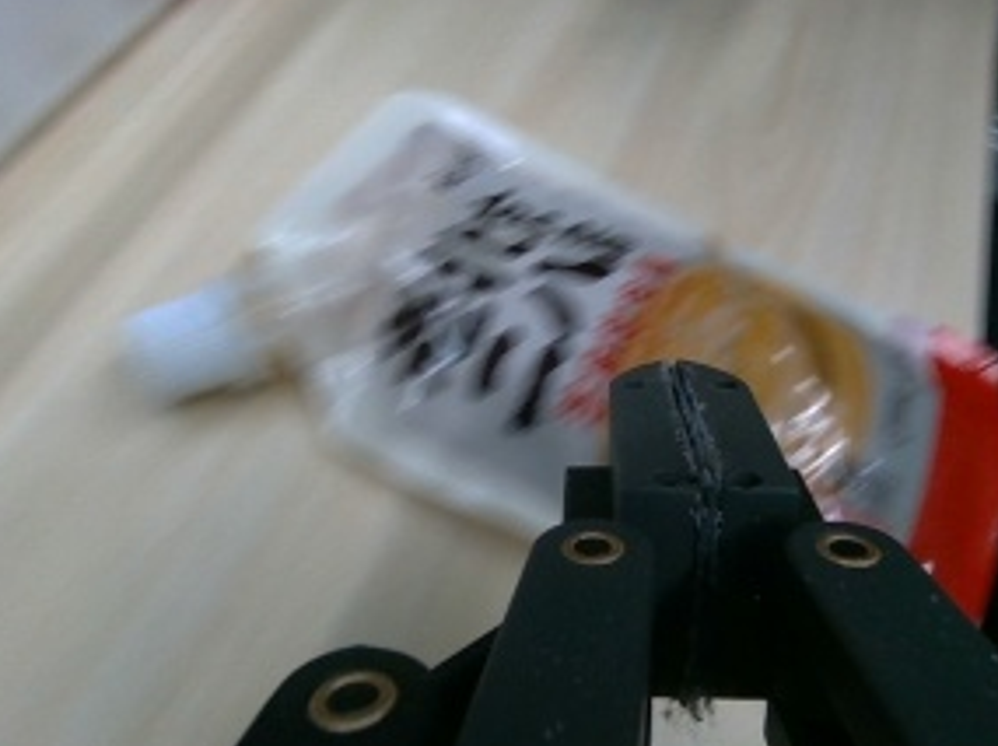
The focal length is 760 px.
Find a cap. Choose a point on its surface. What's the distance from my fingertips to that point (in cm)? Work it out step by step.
Where the fingertips would meet: at (671, 430), depth ≈ 11.4 cm
Cap: at (194, 351), depth ≈ 13.9 cm
Forward = object depth − fingertip depth = 13.9 − 11.4 = 2.5 cm
Right of the fingertips ≈ -8.5 cm
Down from the fingertips ≈ -1.3 cm
Straight-line distance = √(forward² + right² + down²) = √(2.5² + (-8.5)² + (-1.3)²) = 9.0 cm
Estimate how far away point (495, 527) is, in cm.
14.8
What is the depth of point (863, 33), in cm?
24.6
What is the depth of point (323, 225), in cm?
15.5
